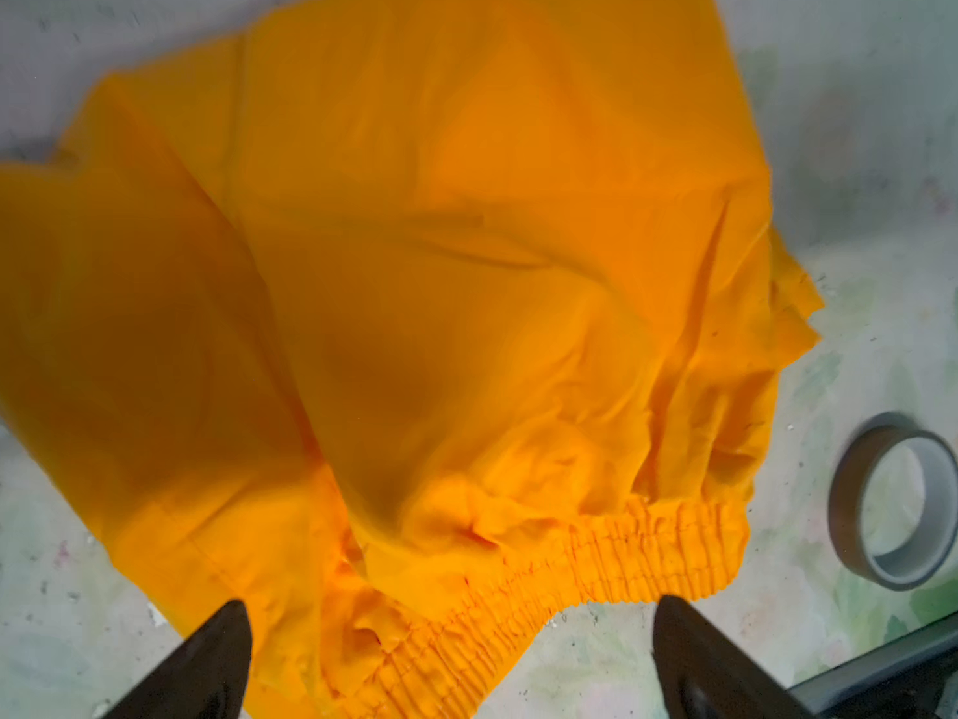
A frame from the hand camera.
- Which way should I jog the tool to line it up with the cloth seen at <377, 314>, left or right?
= left
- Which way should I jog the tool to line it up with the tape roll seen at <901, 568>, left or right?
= right
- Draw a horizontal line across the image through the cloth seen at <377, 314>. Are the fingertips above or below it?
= below
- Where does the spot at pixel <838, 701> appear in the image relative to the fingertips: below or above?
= below
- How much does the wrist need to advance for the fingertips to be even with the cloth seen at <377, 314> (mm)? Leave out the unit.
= 91
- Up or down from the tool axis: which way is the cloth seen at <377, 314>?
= up
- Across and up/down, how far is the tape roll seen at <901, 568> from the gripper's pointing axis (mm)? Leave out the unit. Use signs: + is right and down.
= (285, 142)
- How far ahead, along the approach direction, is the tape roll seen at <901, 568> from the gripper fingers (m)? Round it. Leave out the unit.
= 0.13
